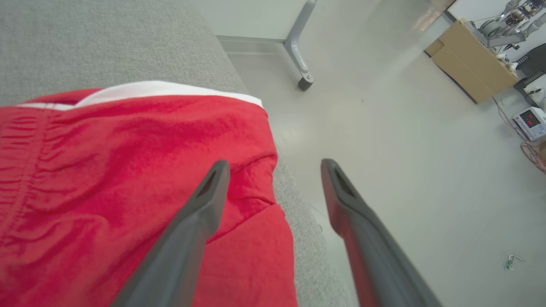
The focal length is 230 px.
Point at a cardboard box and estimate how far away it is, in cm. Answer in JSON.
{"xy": [461, 56], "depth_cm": 170.5}
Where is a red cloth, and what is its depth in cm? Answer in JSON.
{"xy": [88, 172], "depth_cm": 10.9}
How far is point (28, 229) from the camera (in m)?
0.090
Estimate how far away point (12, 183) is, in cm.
9.0
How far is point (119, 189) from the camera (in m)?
0.114
